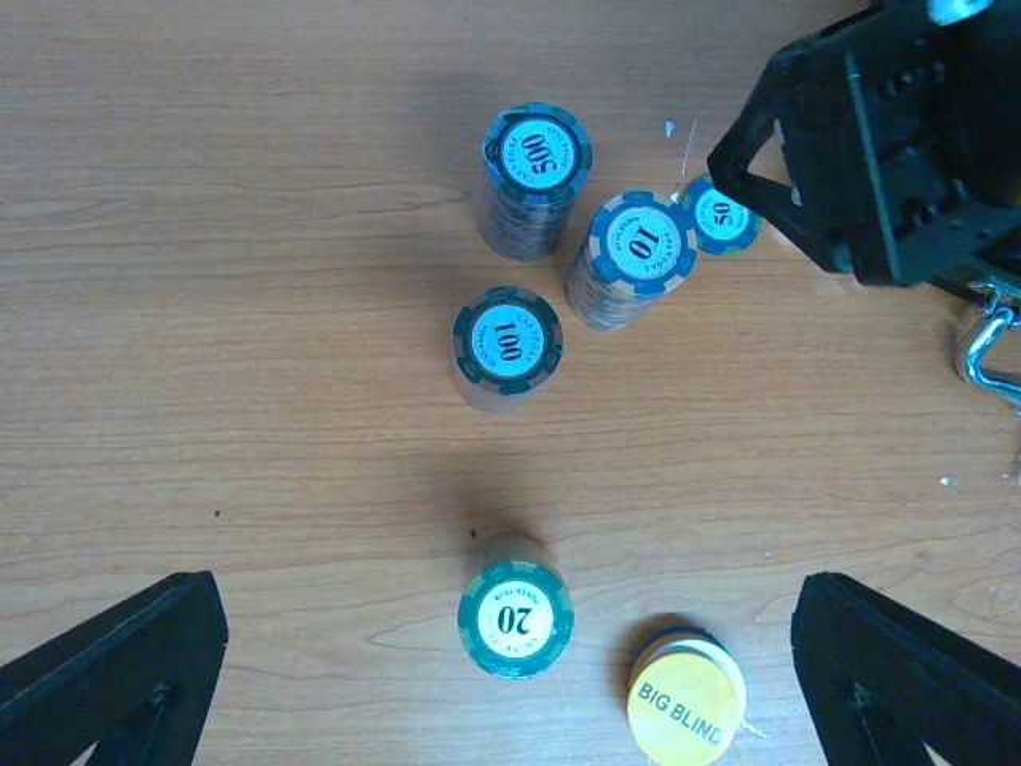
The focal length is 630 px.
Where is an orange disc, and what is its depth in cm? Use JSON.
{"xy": [686, 702], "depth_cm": 26.0}
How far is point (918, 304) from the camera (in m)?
0.30
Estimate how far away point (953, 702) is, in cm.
6.2
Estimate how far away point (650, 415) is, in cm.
29.1
